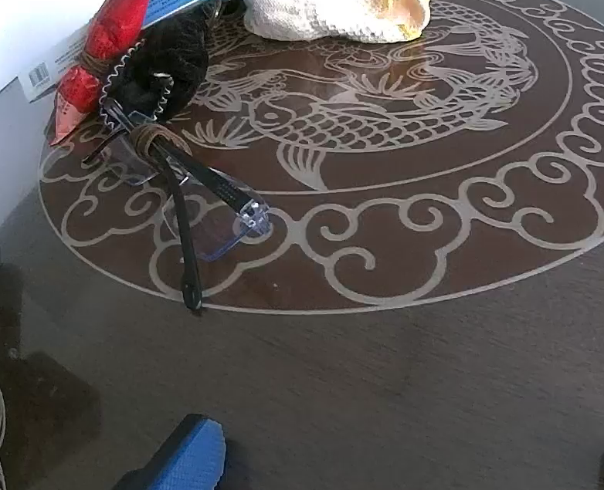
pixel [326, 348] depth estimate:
5.4 inches
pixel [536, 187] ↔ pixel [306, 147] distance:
3.8 inches
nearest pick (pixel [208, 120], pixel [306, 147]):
pixel [306, 147]
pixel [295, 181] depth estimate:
7.3 inches
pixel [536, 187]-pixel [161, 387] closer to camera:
pixel [161, 387]
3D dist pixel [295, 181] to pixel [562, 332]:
4.4 inches
